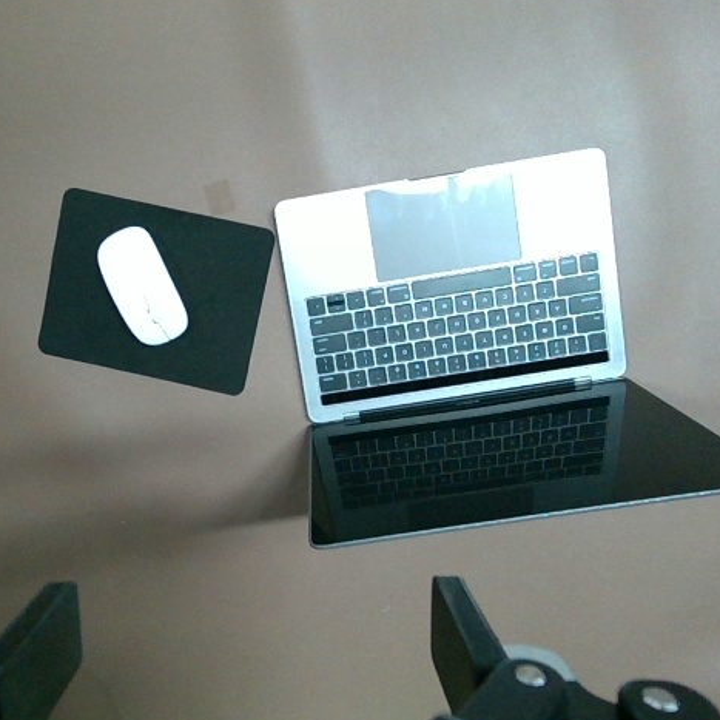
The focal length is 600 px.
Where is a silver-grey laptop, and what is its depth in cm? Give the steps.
Position in the image: (457, 287)
Endpoints: (292, 315), (616, 261)
Size in the image = sqrt((616 - 292)^2 + (315 - 261)^2) = 328 px
Real size ≈ 30.2 cm
Depth = focal length * real size / size in the image = 600 * 30.2 / 328 = 55.2 cm
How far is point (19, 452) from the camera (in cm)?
59.4
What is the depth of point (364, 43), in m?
0.536
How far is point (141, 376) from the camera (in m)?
0.580
